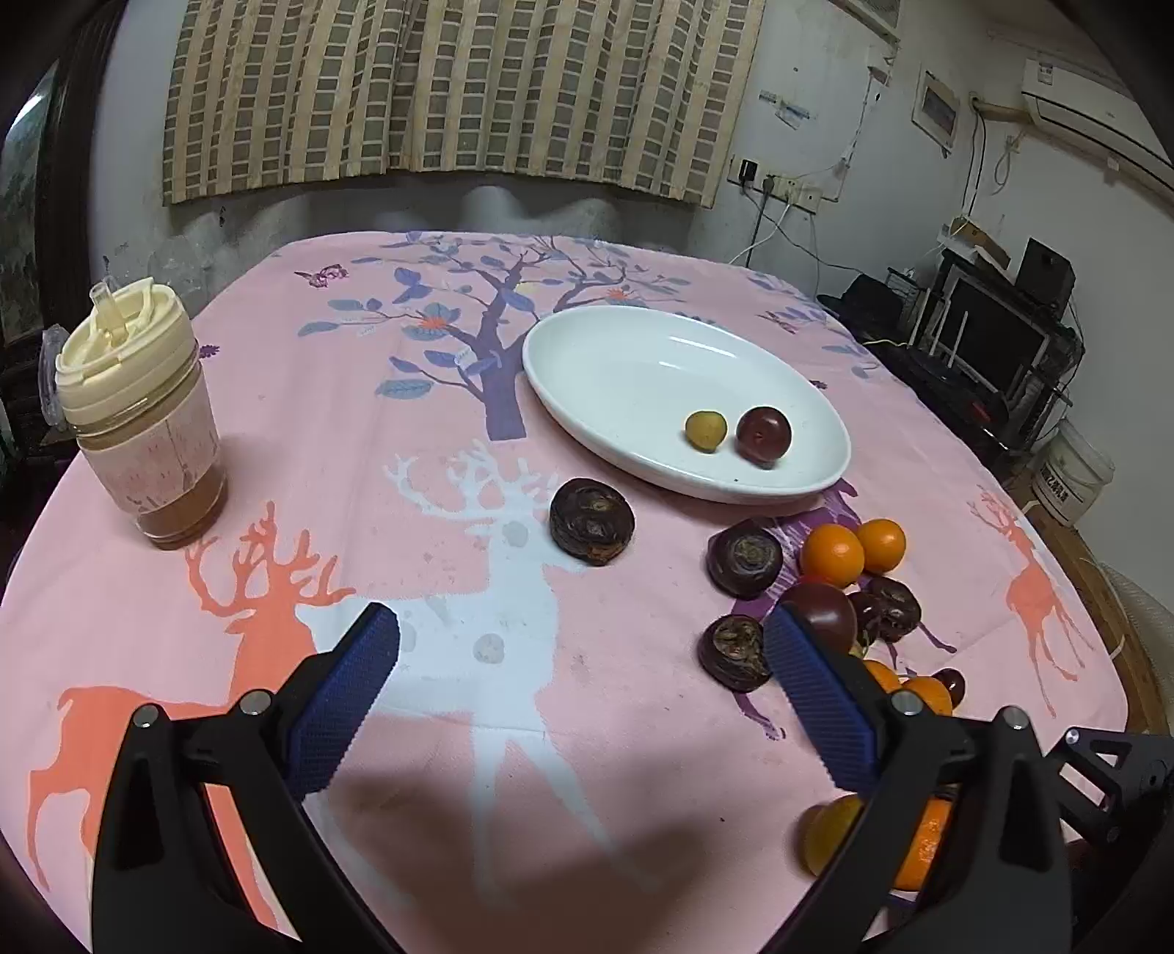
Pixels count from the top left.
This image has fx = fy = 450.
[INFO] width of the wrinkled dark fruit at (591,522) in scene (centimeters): 4
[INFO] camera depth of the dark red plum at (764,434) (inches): 11
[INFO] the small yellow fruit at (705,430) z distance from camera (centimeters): 28
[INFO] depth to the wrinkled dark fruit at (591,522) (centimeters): 21
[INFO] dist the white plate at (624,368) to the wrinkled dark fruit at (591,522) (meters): 0.19
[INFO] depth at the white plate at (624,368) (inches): 14
